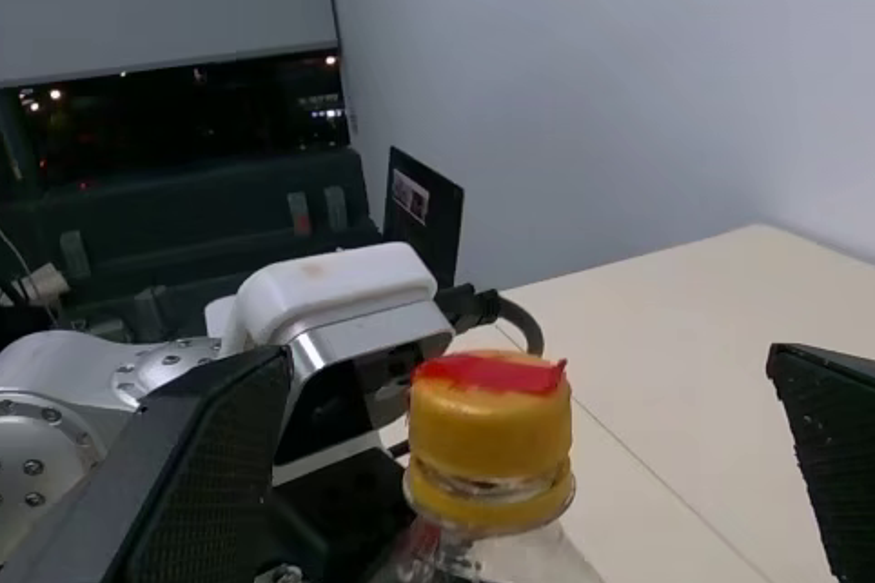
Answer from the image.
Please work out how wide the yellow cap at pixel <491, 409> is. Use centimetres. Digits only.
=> 2.6
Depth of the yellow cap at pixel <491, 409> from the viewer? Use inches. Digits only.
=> 4.3
